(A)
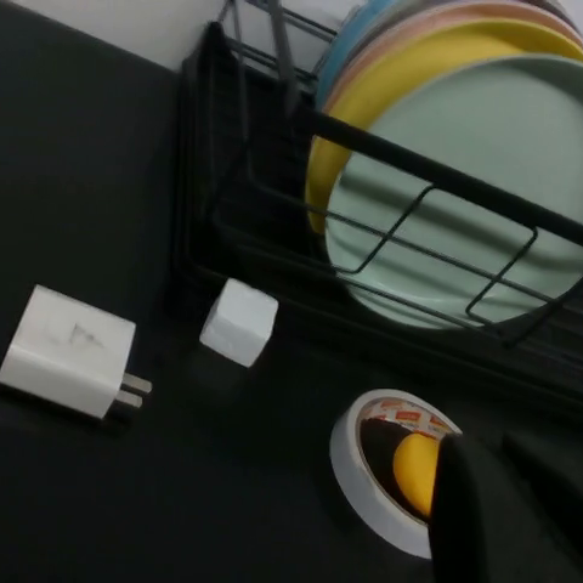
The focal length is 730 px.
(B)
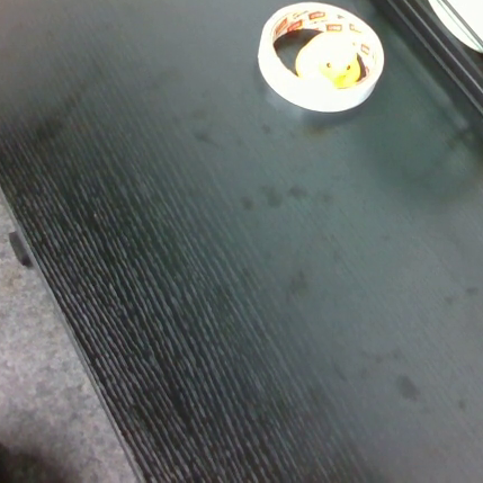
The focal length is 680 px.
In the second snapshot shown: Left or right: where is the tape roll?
right
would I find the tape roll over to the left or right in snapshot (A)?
right
